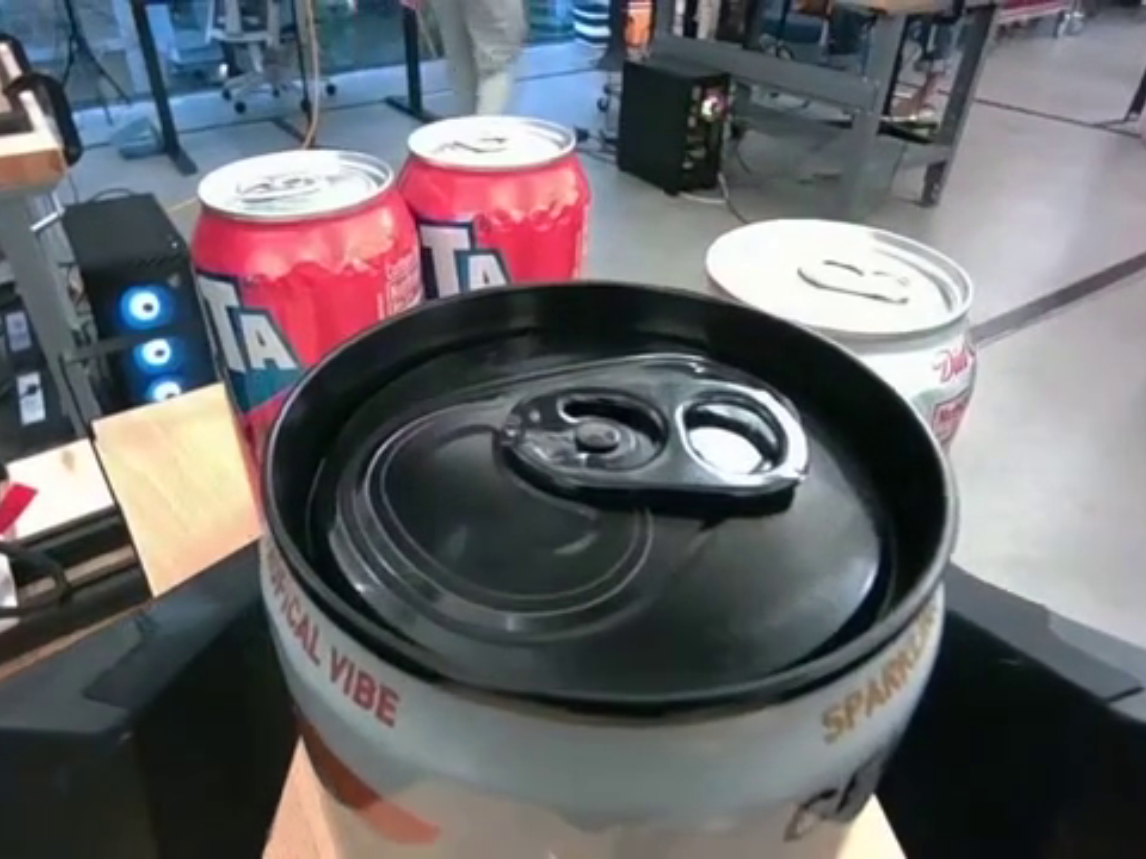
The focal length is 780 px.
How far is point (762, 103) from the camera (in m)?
3.69
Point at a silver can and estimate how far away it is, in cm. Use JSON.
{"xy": [848, 277], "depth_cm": 16.3}
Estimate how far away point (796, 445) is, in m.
0.08
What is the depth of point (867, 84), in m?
2.84
